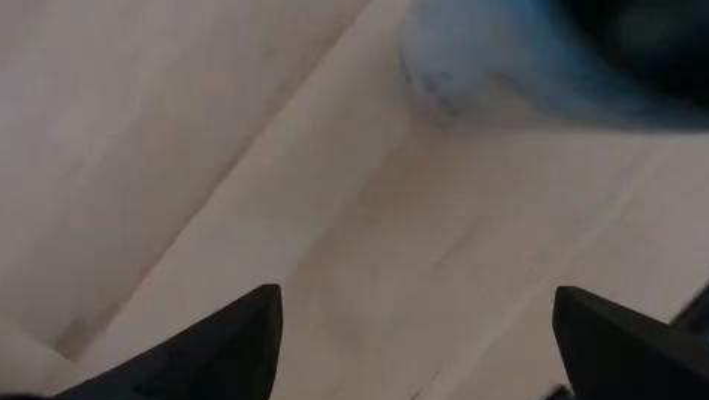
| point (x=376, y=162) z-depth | 0.211 m |
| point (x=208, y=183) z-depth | 0.212 m |
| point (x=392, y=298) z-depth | 0.220 m |
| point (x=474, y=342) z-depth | 0.223 m |
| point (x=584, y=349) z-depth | 0.091 m |
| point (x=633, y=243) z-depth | 0.217 m |
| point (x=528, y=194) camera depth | 0.214 m |
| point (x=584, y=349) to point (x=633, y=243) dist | 0.153 m |
